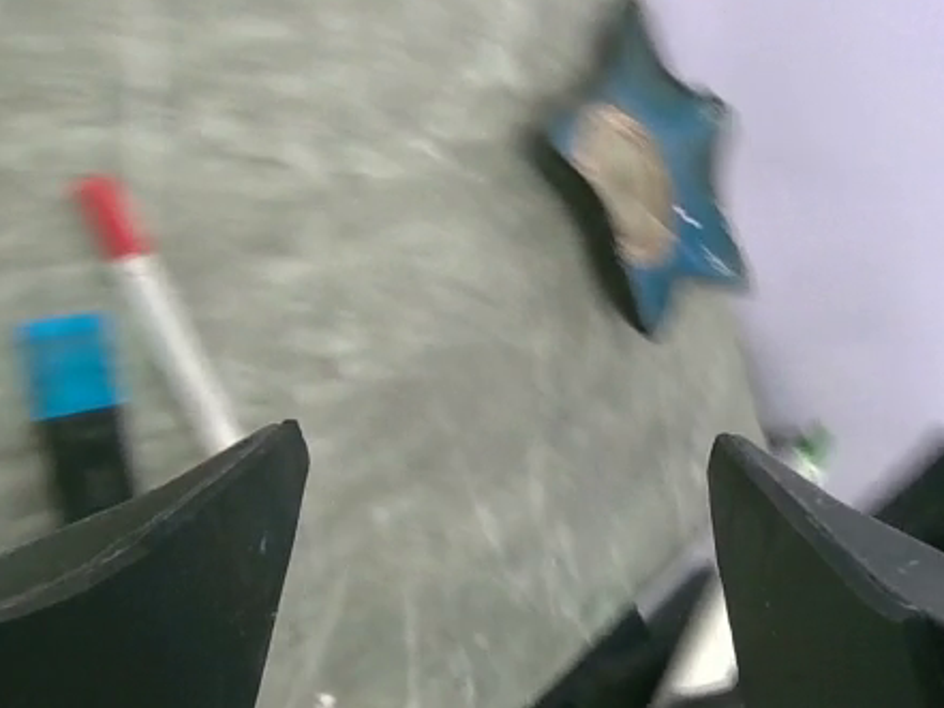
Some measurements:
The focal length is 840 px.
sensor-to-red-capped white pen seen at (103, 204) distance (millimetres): 296
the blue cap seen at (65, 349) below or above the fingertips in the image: above
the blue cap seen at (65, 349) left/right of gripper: left
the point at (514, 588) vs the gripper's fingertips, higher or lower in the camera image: lower
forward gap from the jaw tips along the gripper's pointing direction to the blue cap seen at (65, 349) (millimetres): 91
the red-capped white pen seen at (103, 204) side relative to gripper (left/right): left
